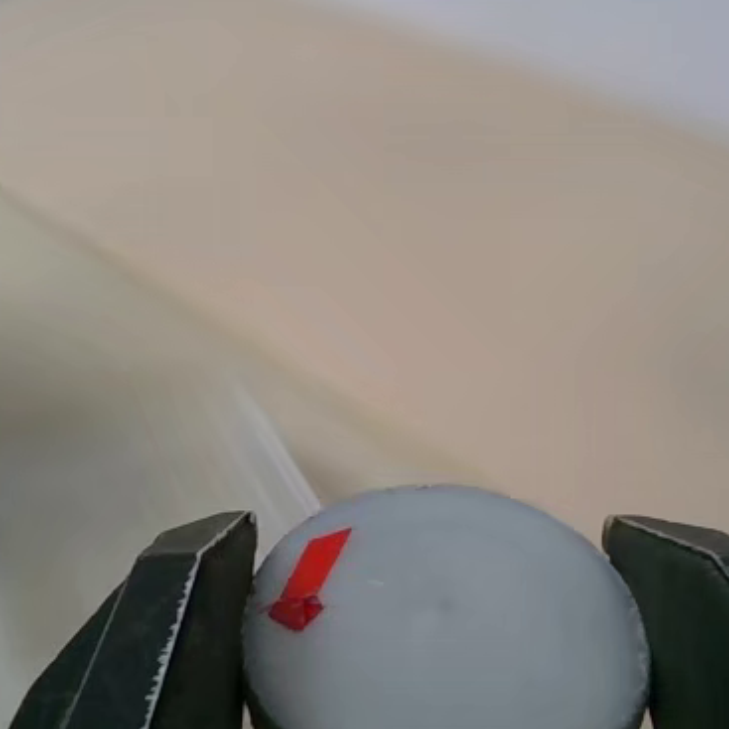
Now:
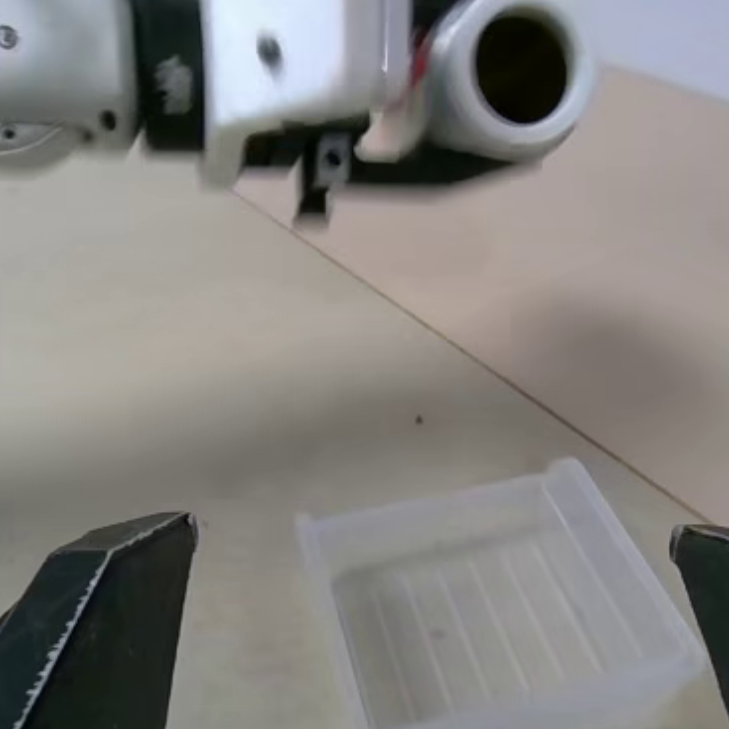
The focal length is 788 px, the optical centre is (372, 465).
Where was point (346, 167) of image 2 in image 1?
moved
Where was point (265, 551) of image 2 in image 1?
out of view
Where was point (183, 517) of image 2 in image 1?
on the gripper
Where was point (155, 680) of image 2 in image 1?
on the gripper
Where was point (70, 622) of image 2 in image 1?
on the gripper
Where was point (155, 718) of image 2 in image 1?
on the gripper
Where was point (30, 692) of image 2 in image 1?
on the gripper
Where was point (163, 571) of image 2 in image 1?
on the gripper
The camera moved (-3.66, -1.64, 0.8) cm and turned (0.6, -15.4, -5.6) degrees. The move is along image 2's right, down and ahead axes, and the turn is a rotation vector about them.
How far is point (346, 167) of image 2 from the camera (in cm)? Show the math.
Same point in image 1: it moved, so can't triangulate
Depth ≈ 24.6 cm
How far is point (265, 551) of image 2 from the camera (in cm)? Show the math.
Same point in image 1: out of view, so can't triangulate
Depth ≈ 30.9 cm
